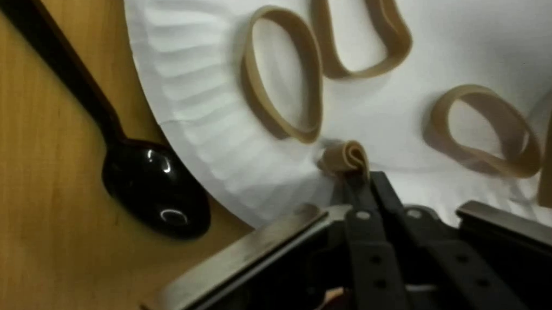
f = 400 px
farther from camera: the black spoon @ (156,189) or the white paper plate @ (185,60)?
The black spoon
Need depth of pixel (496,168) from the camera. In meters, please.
Roughly 0.171 meters
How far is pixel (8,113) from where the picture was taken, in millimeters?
Roughly 165 millimeters
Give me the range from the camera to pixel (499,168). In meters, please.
Roughly 0.170 meters
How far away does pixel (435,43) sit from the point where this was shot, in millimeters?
Roughly 156 millimeters
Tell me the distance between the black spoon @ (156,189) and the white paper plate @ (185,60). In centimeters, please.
Roughly 5.7 centimeters
